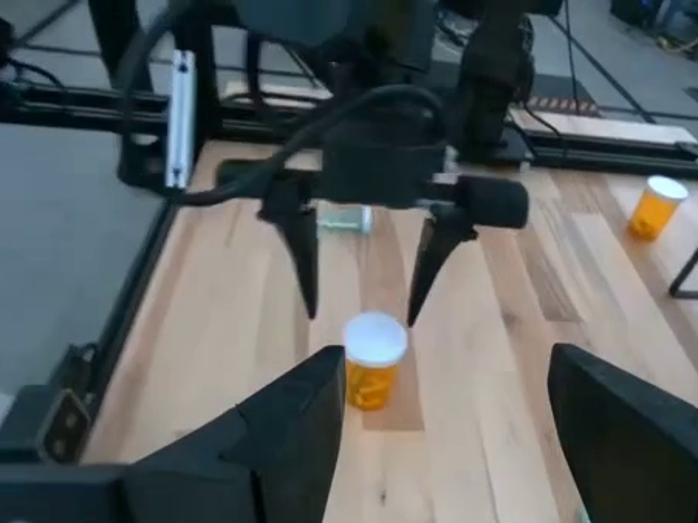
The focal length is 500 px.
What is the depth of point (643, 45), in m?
4.12
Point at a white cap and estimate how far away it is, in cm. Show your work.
Pixel: (373, 330)
Endpoints: (344, 339), (406, 339)
Size in the image = 406 - 344 = 62 px
Physical size ≈ 4.3 cm
Distance = focal length · physical size / size in the image = 500 · 4.3 / 62 = 34.7 cm
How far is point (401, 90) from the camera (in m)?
0.26
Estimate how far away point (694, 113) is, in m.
3.20
